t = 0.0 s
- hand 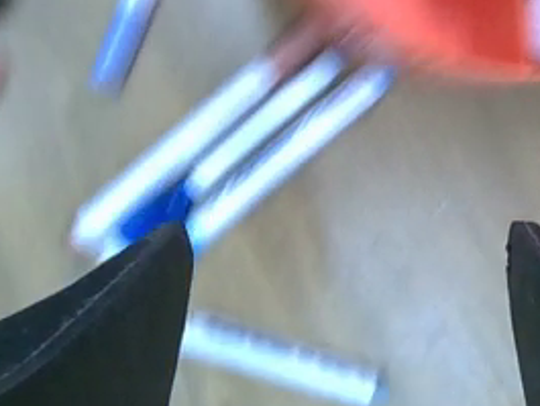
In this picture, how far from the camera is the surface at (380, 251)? The camera is 12.0 inches from the surface at (380, 251).
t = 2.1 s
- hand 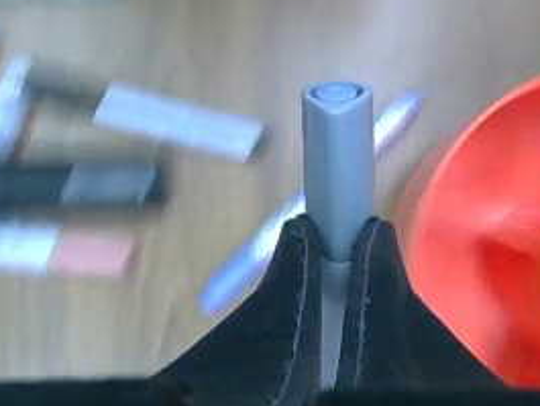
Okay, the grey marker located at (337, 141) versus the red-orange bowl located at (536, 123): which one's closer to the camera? The nearer one is the grey marker.
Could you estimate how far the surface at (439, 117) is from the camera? 13.9 inches from the camera.
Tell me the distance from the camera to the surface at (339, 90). Estimated at 5.2 inches.
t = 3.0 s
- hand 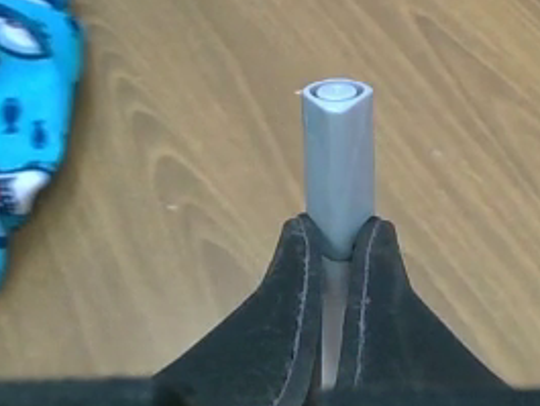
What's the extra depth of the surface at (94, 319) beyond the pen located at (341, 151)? Roughly 9.6 inches farther from the camera.
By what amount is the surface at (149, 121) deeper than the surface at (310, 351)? About 13.6 inches.
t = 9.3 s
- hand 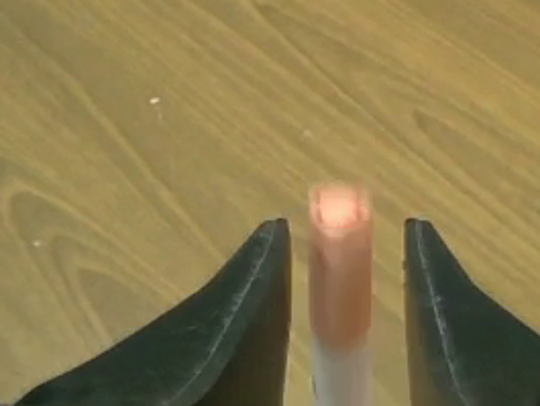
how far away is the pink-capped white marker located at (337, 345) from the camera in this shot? I'd estimate 6.1 inches.
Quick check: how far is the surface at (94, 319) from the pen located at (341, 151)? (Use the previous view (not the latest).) Close to 10.5 inches.
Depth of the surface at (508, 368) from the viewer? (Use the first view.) Somewhere near 12.2 inches.
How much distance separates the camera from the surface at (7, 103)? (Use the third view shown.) 16.0 inches from the camera.
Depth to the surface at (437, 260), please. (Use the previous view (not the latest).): 14.6 inches or so.
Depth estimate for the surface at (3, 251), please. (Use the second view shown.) Roughly 13.5 inches.
